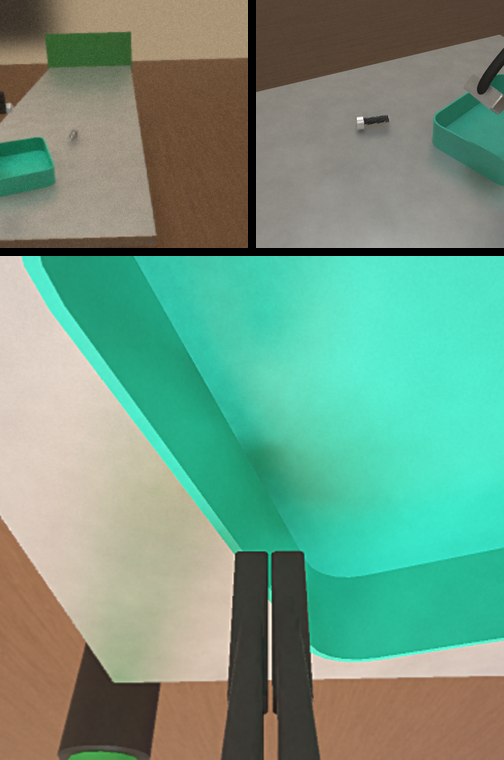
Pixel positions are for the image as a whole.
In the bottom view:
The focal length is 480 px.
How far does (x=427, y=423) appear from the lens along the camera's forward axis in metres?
0.18

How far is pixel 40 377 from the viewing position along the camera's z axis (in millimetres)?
172

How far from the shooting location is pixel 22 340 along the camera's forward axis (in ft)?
0.53

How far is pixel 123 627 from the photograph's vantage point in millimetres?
317

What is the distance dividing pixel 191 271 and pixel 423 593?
0.600ft

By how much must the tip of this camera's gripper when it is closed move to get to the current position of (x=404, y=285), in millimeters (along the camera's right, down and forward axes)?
(39, -81, -4)

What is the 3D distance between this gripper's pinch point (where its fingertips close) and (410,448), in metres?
0.08

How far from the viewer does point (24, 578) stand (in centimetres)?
144.3

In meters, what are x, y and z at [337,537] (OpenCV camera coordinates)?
(0.042, 0.014, 0.234)

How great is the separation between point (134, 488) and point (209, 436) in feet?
0.23

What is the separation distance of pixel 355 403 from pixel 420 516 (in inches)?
2.99

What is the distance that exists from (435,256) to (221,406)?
0.272ft

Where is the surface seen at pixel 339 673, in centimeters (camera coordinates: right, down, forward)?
(6.8, 13.0, 37.5)

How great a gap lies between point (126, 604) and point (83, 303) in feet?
0.71

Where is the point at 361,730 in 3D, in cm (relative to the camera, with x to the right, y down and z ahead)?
(59.9, 121.4, 260.2)

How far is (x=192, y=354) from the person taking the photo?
0.522ft

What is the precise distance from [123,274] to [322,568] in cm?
17.3

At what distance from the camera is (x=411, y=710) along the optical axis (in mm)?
2351

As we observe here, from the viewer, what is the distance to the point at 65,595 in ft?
0.94

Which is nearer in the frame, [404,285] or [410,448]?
[404,285]

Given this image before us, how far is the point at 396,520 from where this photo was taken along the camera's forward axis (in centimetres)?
22.3
